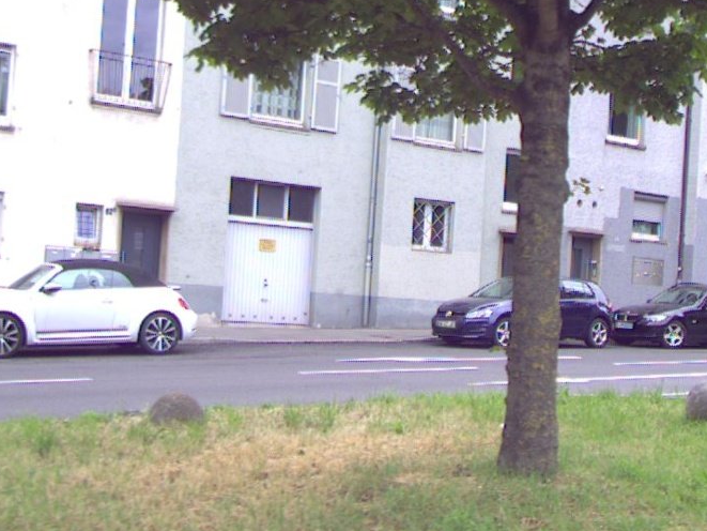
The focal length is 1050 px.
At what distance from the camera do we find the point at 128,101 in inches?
829

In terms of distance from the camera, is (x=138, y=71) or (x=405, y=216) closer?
(x=138, y=71)

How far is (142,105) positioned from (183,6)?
14618mm

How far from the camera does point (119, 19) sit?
23.7m

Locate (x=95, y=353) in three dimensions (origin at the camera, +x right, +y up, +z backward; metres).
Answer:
(-3.73, -1.22, -15.09)

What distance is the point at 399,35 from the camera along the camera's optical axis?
8.21 m

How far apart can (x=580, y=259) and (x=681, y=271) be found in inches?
132

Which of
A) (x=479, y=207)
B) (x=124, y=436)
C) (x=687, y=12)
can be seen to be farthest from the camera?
(x=479, y=207)

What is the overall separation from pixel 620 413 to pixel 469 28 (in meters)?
3.79

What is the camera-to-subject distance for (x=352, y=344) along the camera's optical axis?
1841 cm

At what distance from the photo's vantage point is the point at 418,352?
54.8 ft

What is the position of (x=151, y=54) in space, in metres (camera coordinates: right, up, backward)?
(-4.15, 4.16, -21.42)

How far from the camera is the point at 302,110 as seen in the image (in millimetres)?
23241

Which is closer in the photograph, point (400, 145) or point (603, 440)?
point (603, 440)

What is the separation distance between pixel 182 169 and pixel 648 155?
13.7 metres

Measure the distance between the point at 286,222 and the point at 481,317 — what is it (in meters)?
5.17

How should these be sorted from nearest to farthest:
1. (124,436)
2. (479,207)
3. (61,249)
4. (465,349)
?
(124,436) < (465,349) < (61,249) < (479,207)

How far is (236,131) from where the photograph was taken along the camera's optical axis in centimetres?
2232

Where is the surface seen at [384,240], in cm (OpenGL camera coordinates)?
(69, 56, -2392)

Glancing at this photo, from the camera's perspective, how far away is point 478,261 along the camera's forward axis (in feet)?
85.0

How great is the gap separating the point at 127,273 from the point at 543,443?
11478 mm

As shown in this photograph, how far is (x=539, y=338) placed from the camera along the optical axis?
257 inches

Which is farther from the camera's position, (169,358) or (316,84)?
(316,84)
